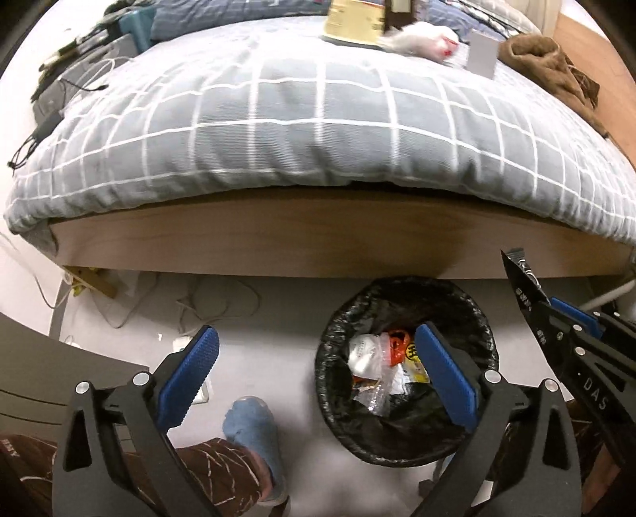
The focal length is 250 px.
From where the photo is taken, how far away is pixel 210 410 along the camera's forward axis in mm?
474

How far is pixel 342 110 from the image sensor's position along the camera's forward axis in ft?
0.452

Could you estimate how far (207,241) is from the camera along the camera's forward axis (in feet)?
0.900

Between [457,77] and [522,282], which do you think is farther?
[457,77]

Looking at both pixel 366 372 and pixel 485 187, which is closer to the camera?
pixel 485 187

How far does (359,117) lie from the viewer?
0.137 m

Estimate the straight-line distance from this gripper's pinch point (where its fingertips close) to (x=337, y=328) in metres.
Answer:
0.194

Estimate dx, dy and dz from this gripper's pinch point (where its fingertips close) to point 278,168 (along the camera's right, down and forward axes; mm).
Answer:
(-26, -99, 28)

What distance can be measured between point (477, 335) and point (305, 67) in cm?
41.1

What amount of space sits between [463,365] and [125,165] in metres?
0.264

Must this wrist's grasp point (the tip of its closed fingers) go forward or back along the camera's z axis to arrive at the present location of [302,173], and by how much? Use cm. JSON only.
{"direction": "forward", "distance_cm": 2.9}

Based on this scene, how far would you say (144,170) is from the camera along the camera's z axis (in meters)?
0.156

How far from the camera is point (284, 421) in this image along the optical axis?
0.470 meters

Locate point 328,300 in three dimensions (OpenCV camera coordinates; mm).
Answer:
(31, 98, 608)

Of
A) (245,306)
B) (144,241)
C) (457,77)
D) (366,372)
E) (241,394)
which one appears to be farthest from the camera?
(245,306)

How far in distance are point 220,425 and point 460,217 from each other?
0.629 m

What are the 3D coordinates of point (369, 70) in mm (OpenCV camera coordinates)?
(42, -149, 145)

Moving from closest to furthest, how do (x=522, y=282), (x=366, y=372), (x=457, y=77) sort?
(x=522, y=282) → (x=457, y=77) → (x=366, y=372)

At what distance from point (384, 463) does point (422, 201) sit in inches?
12.37

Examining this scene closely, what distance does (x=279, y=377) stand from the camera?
20.48 inches

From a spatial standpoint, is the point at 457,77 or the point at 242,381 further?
the point at 242,381

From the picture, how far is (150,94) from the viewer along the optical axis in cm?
15.1

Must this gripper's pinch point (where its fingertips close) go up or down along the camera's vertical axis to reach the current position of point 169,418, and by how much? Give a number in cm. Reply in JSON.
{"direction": "down", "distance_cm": 1.8}

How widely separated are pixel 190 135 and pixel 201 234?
0.135m

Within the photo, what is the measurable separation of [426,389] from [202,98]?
578 millimetres

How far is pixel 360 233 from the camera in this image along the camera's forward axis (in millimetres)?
254

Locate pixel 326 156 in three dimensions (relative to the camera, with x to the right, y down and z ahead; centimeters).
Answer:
(0.7, -6.8, 14.8)
